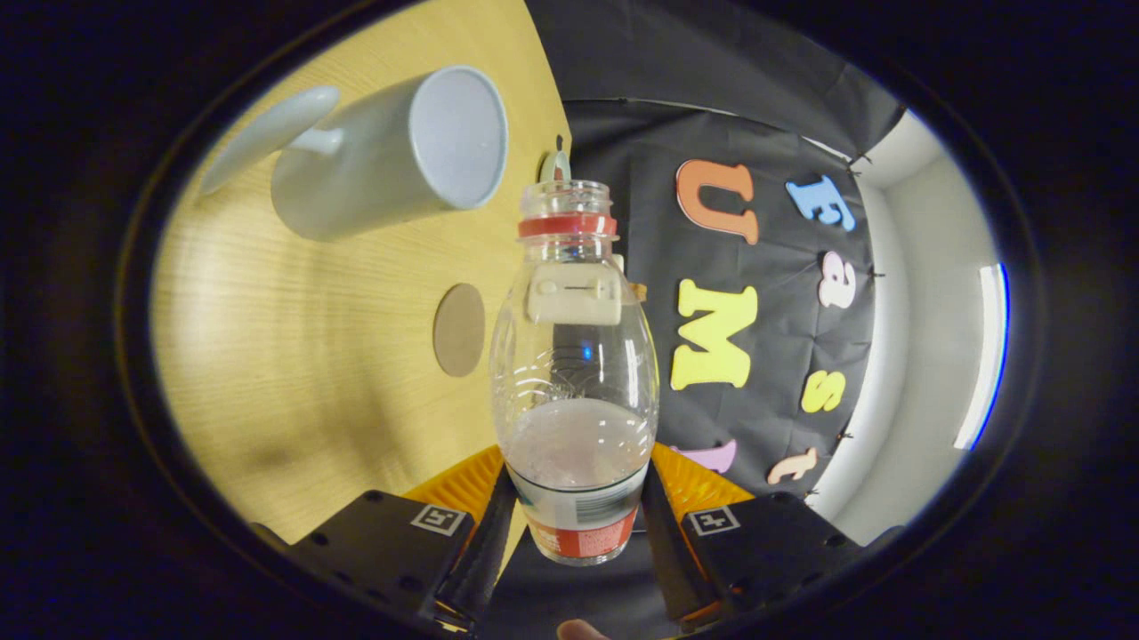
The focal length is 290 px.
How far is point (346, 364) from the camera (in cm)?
13.8
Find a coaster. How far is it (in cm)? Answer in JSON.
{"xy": [459, 329], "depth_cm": 27.8}
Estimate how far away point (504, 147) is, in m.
0.108
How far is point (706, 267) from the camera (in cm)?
78.7
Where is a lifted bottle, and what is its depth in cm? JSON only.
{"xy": [574, 373], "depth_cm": 8.8}
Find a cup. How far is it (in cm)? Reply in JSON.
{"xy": [391, 156], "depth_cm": 5.4}
